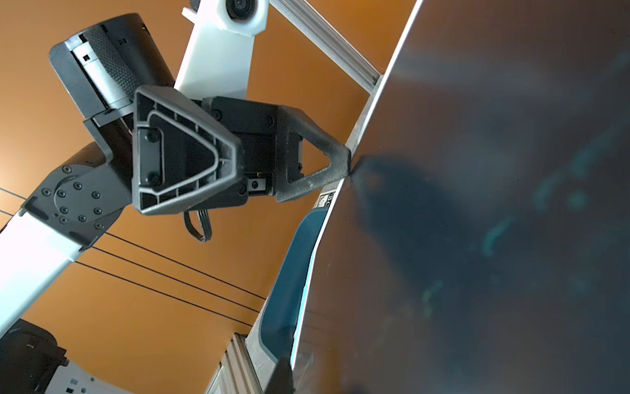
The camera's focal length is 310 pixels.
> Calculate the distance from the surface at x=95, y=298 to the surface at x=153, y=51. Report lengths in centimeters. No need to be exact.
62 cm.
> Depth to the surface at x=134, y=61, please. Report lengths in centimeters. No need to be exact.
23 cm.
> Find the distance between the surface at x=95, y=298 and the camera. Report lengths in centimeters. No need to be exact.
66 cm.
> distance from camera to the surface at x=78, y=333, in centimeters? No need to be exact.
66 cm.
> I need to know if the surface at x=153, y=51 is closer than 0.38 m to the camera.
Yes.
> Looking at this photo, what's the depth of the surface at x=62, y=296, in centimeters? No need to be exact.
64 cm.
